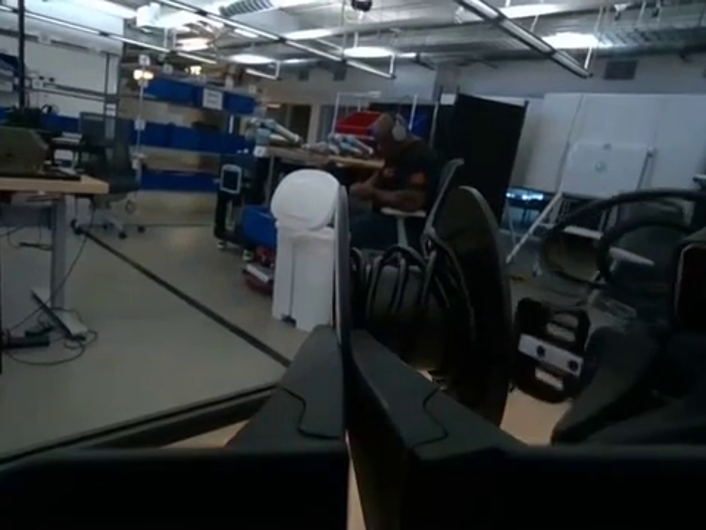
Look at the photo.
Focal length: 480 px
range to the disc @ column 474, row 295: 13 centimeters
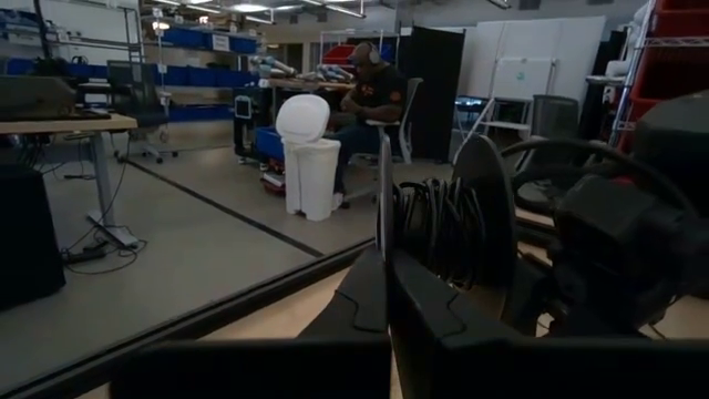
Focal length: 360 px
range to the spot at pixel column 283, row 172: 340 centimeters
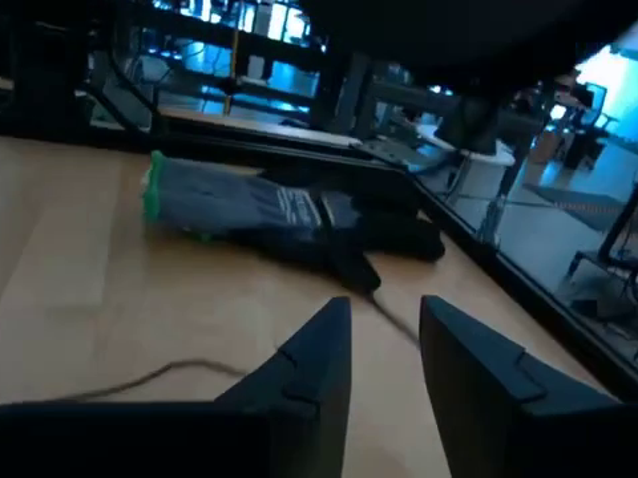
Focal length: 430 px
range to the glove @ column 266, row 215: 32 centimeters
